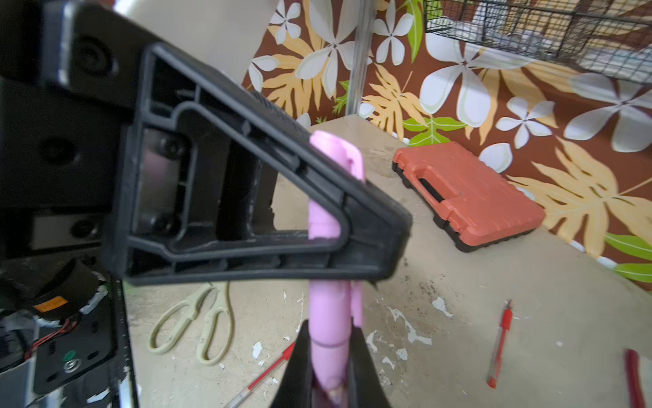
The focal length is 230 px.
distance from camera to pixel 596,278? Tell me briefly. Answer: Depth: 407mm.
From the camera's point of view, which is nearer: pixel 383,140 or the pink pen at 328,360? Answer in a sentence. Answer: It looks like the pink pen at 328,360 is nearer.
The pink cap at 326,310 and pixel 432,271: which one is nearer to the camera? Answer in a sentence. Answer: The pink cap at 326,310 sits closer.
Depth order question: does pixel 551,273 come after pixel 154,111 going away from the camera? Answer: Yes
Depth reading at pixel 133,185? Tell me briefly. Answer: Roughly 63mm.
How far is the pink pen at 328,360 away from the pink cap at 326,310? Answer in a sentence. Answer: That's roughly 14mm.
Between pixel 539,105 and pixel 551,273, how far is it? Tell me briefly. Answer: About 303mm.
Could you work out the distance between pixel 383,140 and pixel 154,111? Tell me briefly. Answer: Approximately 693mm.
